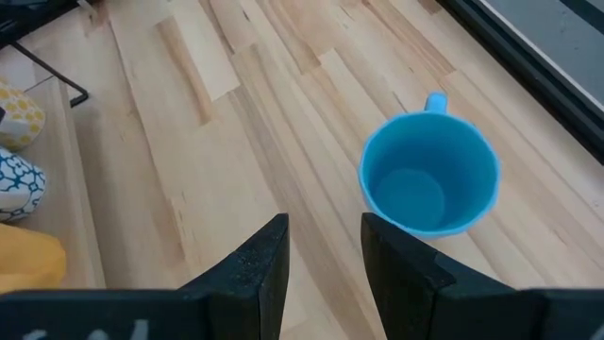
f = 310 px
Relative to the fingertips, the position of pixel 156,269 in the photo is lower.
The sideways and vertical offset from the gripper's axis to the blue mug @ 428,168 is 10.6 centimeters right and 3.8 centimeters down.
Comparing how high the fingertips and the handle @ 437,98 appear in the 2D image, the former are lower.
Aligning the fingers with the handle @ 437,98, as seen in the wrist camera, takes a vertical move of 2.7 centimeters up.
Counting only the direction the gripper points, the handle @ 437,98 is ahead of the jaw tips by 14.5 centimeters.
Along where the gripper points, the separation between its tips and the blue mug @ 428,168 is 16.5 centimeters.
